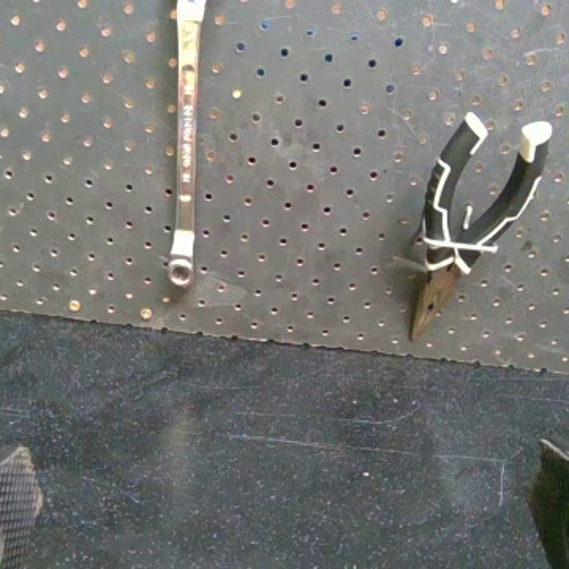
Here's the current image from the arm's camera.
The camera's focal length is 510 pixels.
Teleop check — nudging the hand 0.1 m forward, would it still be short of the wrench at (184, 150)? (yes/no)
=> Yes
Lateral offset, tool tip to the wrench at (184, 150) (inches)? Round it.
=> 3 in left
